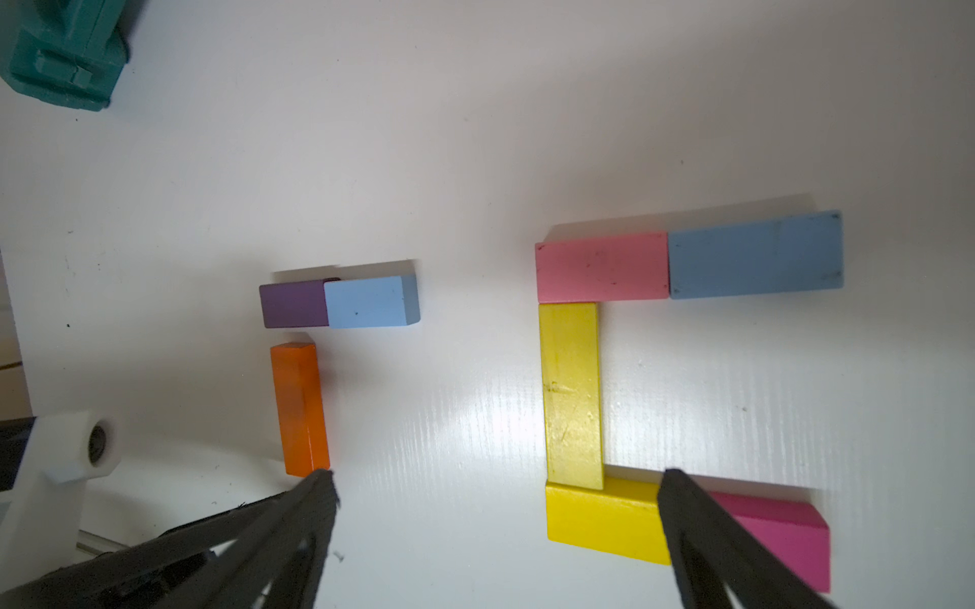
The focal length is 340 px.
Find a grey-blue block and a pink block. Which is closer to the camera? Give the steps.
Grey-blue block: pixel (755, 255), depth ≈ 14.1 cm
Pink block: pixel (600, 267), depth ≈ 16.2 cm
Depths: 14.1 < 16.2
Closer to the camera: grey-blue block
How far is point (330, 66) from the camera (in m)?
0.220
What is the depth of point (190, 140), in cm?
26.8
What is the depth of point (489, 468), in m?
0.206
